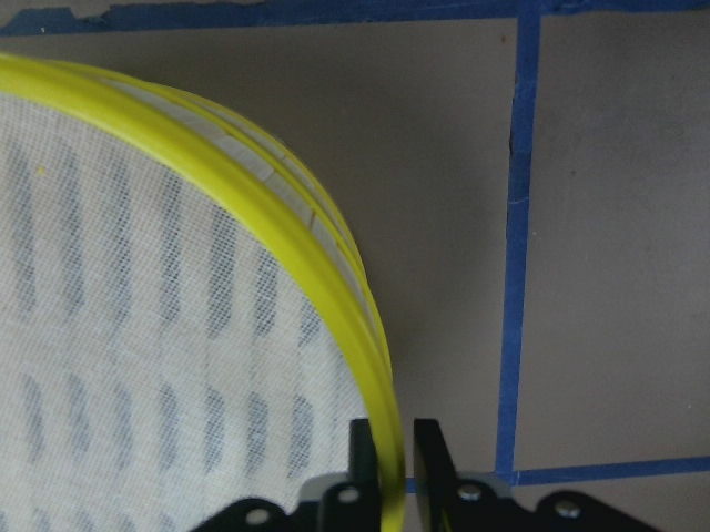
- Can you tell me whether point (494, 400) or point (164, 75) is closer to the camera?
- The nearer to the camera, of point (494, 400) and point (164, 75), is point (164, 75).
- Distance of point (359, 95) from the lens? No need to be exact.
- The distance from the camera to point (359, 95) comes out to 0.22 metres.
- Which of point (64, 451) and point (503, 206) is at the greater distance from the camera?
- Of point (64, 451) and point (503, 206), the one sitting further away is point (503, 206).
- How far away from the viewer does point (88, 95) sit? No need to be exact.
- Measured from the camera, point (88, 95) is 0.11 metres away.
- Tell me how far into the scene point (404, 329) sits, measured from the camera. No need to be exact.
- The z-distance from the camera to point (404, 329) is 0.25 metres.
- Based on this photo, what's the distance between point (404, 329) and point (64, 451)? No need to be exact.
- distance from point (404, 329) to point (64, 451) is roughly 0.15 metres
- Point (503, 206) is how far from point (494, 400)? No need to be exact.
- Measured in 3D, the distance from point (494, 400) to point (503, 206) is 0.10 metres.
